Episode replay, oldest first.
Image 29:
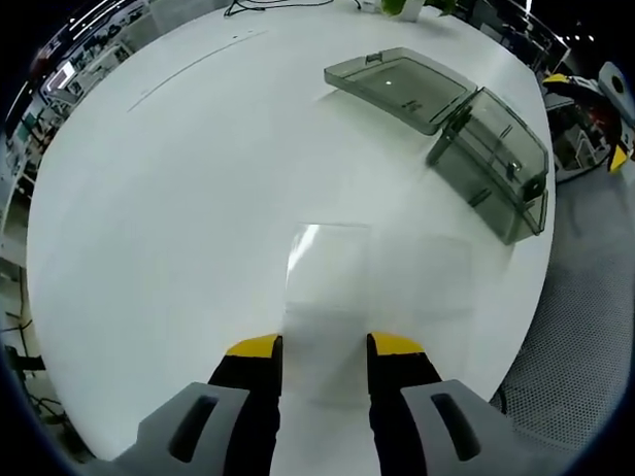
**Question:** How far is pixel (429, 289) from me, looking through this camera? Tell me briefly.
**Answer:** Looking through the camera, pixel (429, 289) is about 5.2 in away.

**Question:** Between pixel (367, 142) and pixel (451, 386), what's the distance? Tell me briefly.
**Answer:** The distance separating pixel (367, 142) and pixel (451, 386) is roughly 7.0 in.

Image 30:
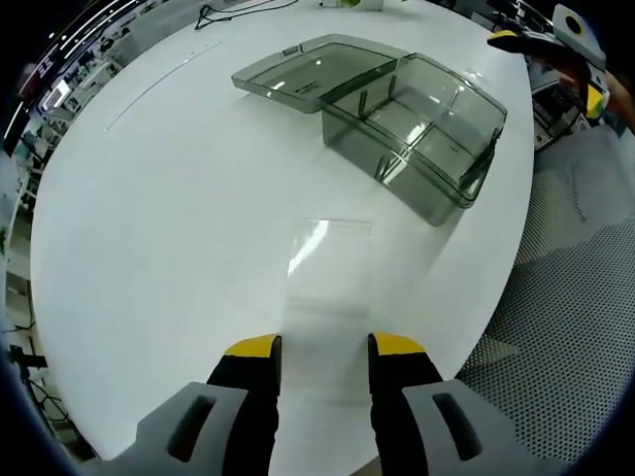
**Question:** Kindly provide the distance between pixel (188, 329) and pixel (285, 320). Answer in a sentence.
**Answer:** Pixel (285, 320) lies at a distance from pixel (188, 329) of about 2.9 in.

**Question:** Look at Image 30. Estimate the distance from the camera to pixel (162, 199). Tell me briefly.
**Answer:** Pixel (162, 199) sits 6.1 in from the camera.

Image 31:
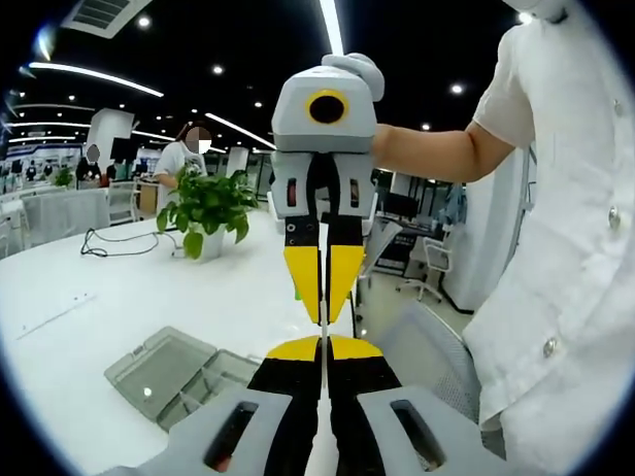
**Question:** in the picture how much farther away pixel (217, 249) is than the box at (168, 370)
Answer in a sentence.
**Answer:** Measured from the camera, pixel (217, 249) sits behind the box at (168, 370) by 19.2 in.

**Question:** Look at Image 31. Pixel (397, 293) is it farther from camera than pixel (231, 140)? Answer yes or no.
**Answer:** no

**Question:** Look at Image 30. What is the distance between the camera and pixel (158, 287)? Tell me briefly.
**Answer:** The distance between the lens and pixel (158, 287) is 5.2 in.

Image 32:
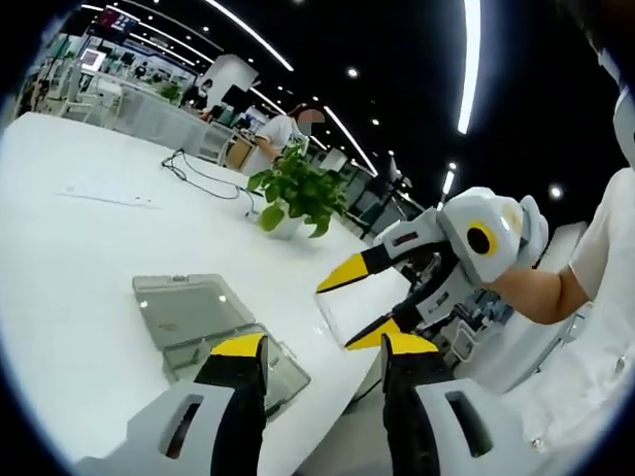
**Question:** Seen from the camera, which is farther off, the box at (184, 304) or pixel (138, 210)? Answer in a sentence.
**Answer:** Of the box at (184, 304) and pixel (138, 210), the one with the larger depth is pixel (138, 210).

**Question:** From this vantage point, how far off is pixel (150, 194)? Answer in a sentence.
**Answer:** From the viewpoint of this photo, pixel (150, 194) is 17.3 in away.

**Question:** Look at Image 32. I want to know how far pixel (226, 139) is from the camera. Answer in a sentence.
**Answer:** Seen from the camera, pixel (226, 139) lies at a depth of 103.4 in.

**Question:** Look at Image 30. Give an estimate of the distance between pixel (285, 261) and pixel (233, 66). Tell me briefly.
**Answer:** From pixel (285, 261) to pixel (233, 66) it is 11.4 in.

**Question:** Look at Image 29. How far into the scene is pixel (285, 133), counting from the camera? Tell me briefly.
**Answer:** The z-distance from the camera to pixel (285, 133) is 6.7 in.

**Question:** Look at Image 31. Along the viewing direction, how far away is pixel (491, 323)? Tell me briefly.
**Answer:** The camera sees pixel (491, 323) at a depth of 5.6 in.

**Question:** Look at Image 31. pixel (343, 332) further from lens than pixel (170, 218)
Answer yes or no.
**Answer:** no

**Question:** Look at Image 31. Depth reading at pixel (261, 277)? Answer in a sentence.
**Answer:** Relative to the camera, pixel (261, 277) sits at a depth of 24.8 in.

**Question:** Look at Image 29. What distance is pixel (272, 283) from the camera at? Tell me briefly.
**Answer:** The photo places pixel (272, 283) at a depth of 5.2 in.

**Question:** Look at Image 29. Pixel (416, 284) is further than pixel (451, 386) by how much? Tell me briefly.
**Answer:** The range offset of pixel (416, 284) beyond pixel (451, 386) is 3.3 in.

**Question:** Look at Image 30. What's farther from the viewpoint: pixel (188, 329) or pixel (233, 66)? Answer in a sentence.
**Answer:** Of pixel (188, 329) and pixel (233, 66), the one sitting further away is pixel (233, 66).

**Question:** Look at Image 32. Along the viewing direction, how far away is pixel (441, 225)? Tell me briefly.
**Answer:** The depth at pixel (441, 225) is 6.8 in.

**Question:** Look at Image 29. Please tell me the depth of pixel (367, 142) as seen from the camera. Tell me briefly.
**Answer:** The camera's distance to pixel (367, 142) comes out to 6.6 in.

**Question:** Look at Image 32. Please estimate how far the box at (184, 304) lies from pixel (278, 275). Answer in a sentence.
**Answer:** The real-world distance between the box at (184, 304) and pixel (278, 275) is approximately 12.0 in.

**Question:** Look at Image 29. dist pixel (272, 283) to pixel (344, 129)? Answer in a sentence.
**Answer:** Measured in 3D, the distance from pixel (272, 283) to pixel (344, 129) is 5.5 in.

